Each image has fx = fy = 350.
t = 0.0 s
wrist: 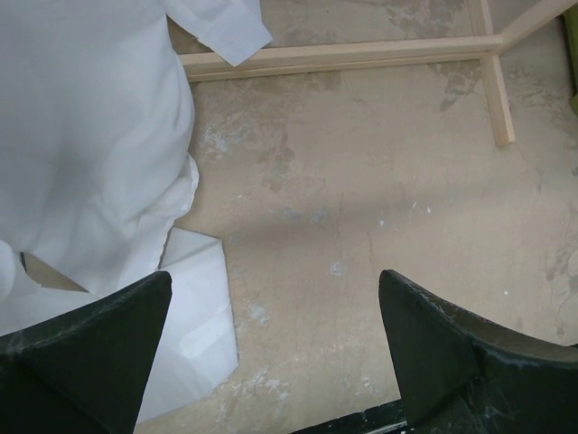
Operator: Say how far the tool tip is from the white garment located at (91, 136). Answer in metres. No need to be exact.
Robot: 0.30 m.
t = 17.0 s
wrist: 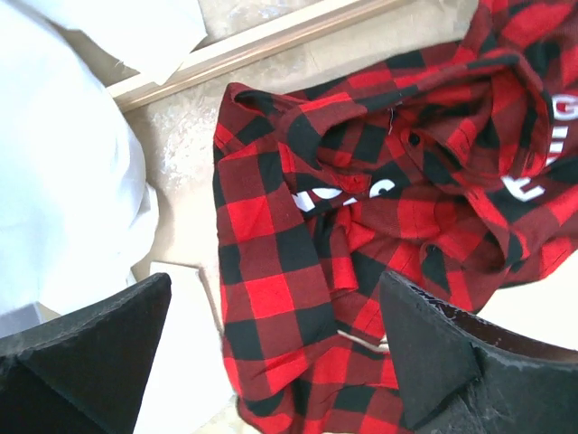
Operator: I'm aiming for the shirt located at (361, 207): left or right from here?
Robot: Right.
